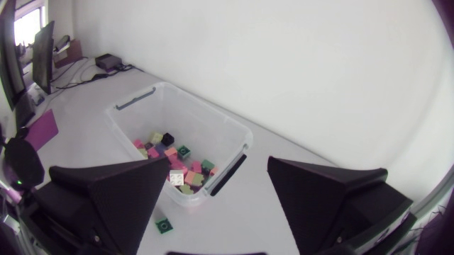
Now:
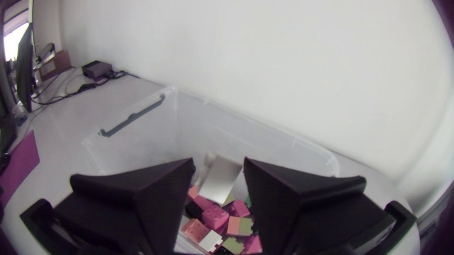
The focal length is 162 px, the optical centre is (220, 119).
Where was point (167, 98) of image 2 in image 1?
[157, 90]
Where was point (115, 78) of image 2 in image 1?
[124, 70]
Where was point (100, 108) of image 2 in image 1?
[110, 94]
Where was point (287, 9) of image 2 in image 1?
[253, 24]
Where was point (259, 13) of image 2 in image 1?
[232, 28]
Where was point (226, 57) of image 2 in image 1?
[208, 61]
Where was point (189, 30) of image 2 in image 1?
[182, 37]
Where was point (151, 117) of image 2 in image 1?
[146, 101]
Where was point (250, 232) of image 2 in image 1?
[200, 184]
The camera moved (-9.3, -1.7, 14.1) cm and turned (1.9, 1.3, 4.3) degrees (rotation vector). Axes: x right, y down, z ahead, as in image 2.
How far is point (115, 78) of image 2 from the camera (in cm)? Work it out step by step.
In image 1: (124, 70)
Lens distortion: too large to triangulate
Estimated depth ~ 64.8 cm
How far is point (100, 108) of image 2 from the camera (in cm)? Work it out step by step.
In image 1: (110, 94)
Lens distortion: too large to triangulate
Estimated depth ~ 46.6 cm
